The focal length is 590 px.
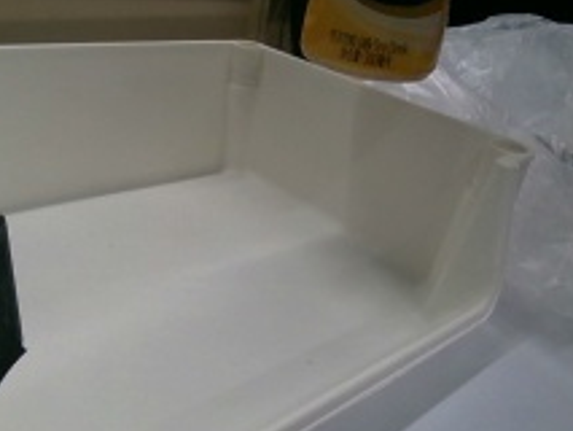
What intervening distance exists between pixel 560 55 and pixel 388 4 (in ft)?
0.566

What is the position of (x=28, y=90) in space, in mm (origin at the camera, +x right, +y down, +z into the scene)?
(-125, -60, 274)

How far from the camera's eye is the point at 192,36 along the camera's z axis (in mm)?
1864

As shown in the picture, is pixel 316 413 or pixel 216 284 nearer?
pixel 316 413

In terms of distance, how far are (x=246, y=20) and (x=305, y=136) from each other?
1755 millimetres

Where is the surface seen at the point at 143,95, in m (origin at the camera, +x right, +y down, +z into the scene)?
(-0.079, -0.066, 0.319)

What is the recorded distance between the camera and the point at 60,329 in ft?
0.738

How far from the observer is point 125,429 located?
189 mm

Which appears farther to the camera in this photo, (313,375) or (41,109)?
(41,109)

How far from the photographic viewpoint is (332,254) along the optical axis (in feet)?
1.006

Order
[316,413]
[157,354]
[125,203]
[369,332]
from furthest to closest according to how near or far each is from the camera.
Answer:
[125,203]
[369,332]
[157,354]
[316,413]

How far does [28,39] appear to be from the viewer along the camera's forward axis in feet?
4.928

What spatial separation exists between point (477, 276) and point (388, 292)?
0.045m

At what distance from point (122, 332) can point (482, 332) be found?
16.1 centimetres

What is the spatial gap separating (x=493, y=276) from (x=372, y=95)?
0.368 feet

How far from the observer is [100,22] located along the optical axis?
5.332 ft

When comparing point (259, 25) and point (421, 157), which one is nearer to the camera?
point (421, 157)

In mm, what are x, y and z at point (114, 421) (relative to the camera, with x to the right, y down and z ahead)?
(-58, 69, 191)

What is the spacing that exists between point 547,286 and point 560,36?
15.1cm

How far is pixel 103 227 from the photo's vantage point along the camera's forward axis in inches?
11.60

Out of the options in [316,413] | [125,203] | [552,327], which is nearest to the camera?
[316,413]

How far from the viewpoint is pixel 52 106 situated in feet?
0.935

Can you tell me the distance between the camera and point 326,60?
24.7cm
